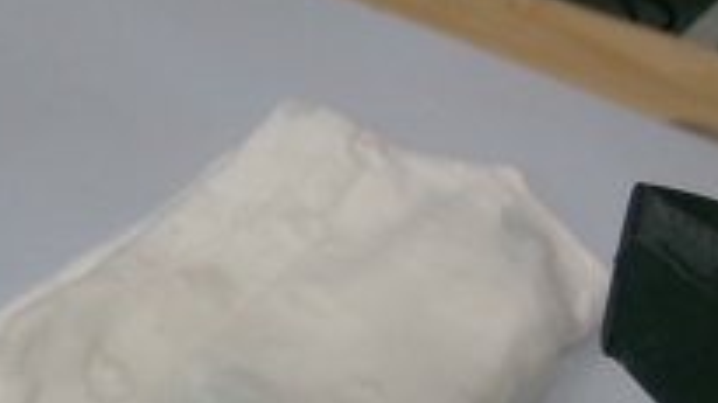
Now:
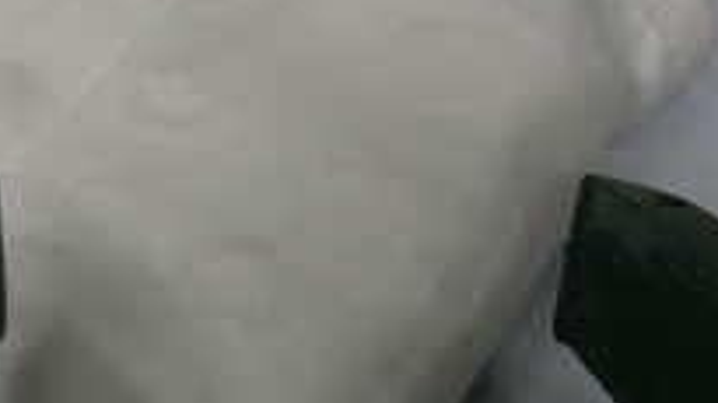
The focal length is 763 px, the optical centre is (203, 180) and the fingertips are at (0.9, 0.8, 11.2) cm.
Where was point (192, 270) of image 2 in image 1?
[335, 394]
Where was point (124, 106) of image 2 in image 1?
[287, 300]
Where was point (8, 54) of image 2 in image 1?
[211, 260]
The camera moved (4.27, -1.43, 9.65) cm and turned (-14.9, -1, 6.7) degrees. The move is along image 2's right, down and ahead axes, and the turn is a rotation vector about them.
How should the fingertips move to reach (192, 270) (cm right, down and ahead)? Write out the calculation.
In image 1: (335, 394)
Lens distortion: small
Without the rotation = (335, 394) rotated by (14.9, 1, -6.7) degrees = (356, 174)
Disparity in x = 356 - 192 = 164 px
Pixels from centre = 356 - 203 = 153 px
Depth = (focal length · move right - pixels from centre · move ahead) / disparity = (763 · 4.27 - 153 · 9.65) / 164 = (3258.01 - 1476.45) / 164 = 1781.56 / 164 = 10.9 cm
Right of the camera = (x - centre x) · depth / focal length = (192 - 203) · 10.9 / 763 = -0.2 cm
Down from the camera = (y - centre y) · depth / focal length = (270 - 180) · 10.9 / 763 = 1.3 cm
Offset = (right, down, depth) - fingertips = (-0.2, 1.3, 10.9) - (0.9, 0.8, 11.2) = (-1.1, 0.5, -0.3) cm
Between the fingers? yes
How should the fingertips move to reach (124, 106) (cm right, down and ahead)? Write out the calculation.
In image 1: (287, 300)
Lens distortion: small
Without the rotation = (287, 300) rotated by (14.9, 1, -6.7) degrees = (302, 89)
Disparity in x = 302 - 124 = 178 px
Pixels from centre = 302 - 203 = 99 px
Depth = (focal length · move right - pixels from centre · move ahead) / disparity = (763 · 4.27 - 99 · 9.65) / 178 = (3258.01 - 955.35) / 178 = 2302.66 / 178 = 12.9 cm
Right of the camera = (x - centre x) · depth / focal length = (124 - 203) · 12.9 / 763 = -1.3 cm
Down from the camera = (y - centre y) · depth / focal length = (106 - 180) · 12.9 / 763 = -1.3 cm
Offset = (right, down, depth) - fingertips = (-1.3, -1.3, 12.9) - (0.9, 0.8, 11.2) = (-2.2, -2.1, 1.7) cm
Between the fingers? no
